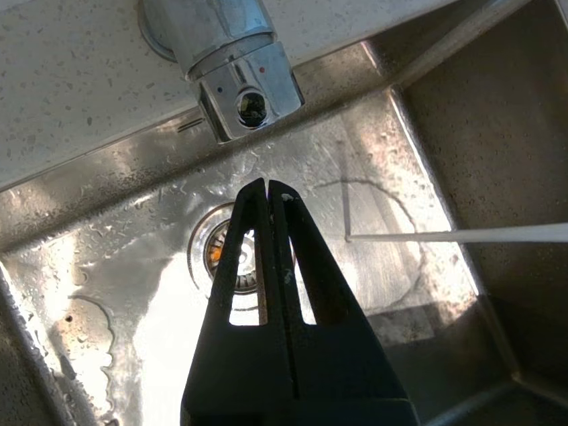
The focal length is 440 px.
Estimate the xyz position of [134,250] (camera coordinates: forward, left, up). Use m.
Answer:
(0.378, 0.134, -0.034)

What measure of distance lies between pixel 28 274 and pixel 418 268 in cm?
36.9

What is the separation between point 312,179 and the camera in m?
0.422

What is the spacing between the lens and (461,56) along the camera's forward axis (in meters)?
0.350

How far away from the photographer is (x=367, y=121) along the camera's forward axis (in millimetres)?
437

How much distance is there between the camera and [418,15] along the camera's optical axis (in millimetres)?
228

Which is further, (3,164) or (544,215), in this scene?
(544,215)

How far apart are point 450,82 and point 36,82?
31.5 cm

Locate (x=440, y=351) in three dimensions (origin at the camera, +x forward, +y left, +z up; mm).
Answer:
(468, -158, -141)

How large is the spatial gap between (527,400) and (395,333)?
5.70 inches

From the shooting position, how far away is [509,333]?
1.557 ft

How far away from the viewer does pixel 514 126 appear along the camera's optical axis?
1.096 ft

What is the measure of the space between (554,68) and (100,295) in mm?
374

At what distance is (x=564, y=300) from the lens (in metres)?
0.387

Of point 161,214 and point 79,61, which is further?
point 161,214

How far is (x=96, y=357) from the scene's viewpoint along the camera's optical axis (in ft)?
1.203

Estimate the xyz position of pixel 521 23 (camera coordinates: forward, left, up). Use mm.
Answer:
(296, -150, 121)

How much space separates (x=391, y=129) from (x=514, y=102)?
13.1 centimetres

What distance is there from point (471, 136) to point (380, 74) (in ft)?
0.348

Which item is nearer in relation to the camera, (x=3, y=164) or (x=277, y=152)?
(x=3, y=164)

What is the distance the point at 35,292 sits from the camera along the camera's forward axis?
1.170 ft
